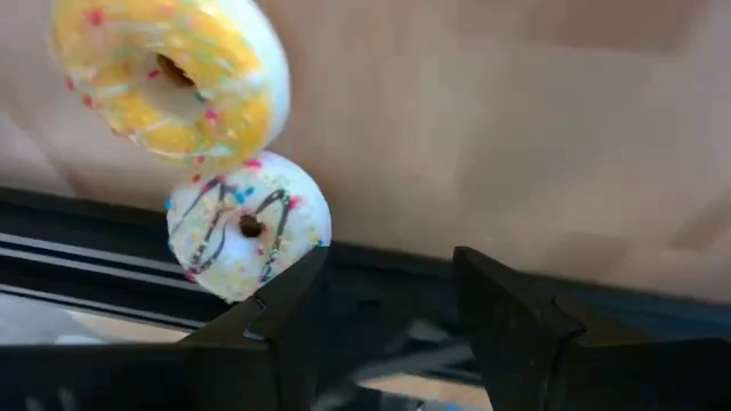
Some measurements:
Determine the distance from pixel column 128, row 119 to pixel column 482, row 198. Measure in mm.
93 millimetres.
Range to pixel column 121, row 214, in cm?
14.7 centimetres.
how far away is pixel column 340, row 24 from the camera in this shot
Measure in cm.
7.8 centimetres.
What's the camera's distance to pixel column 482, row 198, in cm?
10.9 centimetres.
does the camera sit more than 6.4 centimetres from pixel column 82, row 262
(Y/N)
Y.
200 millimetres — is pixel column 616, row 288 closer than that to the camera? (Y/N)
Y.
